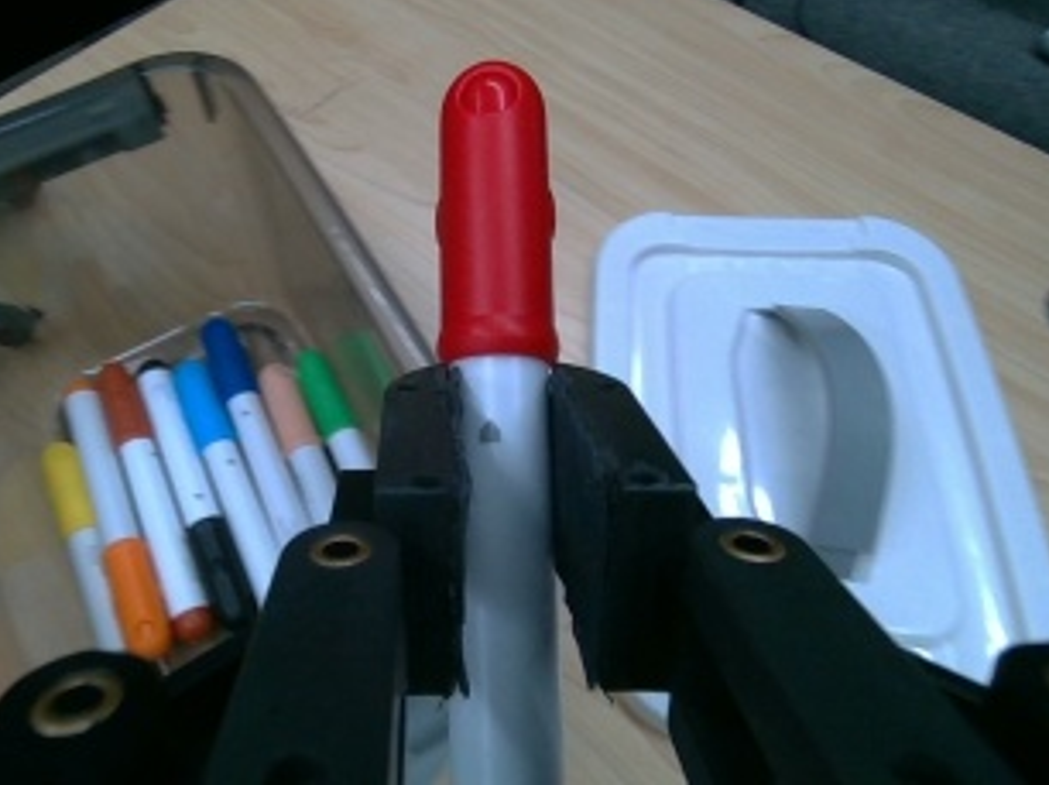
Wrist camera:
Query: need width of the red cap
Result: Something like 0.019 m.
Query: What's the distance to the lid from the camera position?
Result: The lid sits about 0.273 m away.
